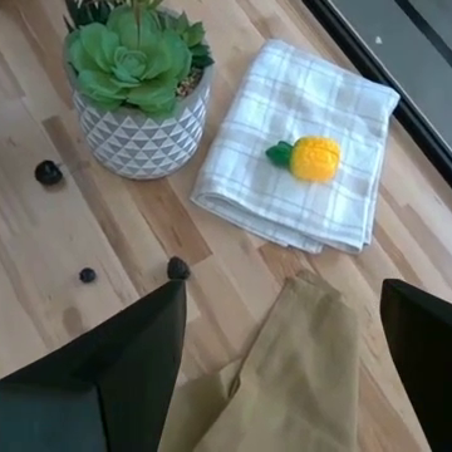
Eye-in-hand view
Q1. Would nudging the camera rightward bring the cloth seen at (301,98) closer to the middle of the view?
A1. yes

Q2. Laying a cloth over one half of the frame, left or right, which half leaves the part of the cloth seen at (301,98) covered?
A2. right

